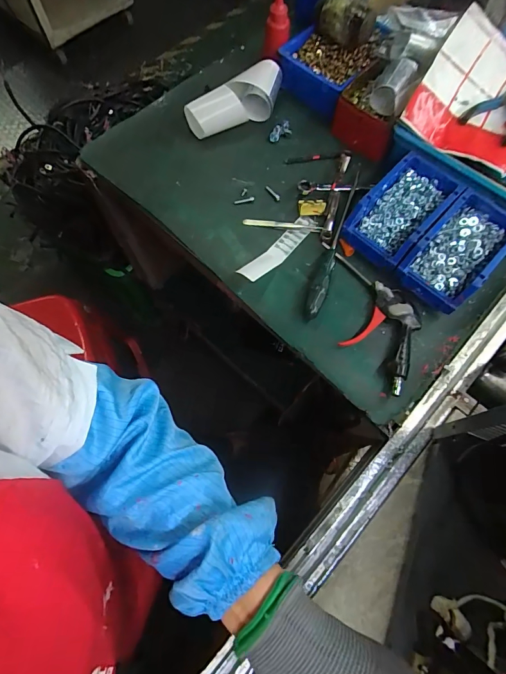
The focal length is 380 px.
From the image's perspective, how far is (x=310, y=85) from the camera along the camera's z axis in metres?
0.687

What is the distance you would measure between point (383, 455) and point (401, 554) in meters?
0.117

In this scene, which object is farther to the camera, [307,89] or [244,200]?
[307,89]

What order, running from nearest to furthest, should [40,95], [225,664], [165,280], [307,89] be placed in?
[225,664], [307,89], [165,280], [40,95]

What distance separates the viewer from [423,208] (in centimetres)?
58.1

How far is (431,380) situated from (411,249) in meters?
0.187

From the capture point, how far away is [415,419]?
1.732 feet

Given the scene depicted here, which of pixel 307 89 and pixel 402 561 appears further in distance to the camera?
pixel 307 89

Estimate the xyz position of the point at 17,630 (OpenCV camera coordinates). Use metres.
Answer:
(-0.104, 0.129, 0.165)

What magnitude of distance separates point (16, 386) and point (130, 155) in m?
0.598

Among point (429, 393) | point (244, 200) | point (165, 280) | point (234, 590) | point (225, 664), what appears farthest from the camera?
point (165, 280)

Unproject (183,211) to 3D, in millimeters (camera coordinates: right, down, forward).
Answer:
(-117, -210, 629)

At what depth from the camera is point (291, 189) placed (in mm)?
639

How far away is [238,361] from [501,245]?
669mm

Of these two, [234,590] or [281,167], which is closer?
[234,590]

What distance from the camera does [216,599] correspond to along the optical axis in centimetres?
25.2

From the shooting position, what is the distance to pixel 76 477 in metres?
0.258

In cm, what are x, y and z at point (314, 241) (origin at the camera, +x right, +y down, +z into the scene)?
(9.9, -15.5, 60.5)

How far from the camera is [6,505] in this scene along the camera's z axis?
184 millimetres

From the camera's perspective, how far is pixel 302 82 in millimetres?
694

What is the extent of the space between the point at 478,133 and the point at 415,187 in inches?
6.20

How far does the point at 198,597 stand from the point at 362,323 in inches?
16.02

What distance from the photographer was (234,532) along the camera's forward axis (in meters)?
0.250
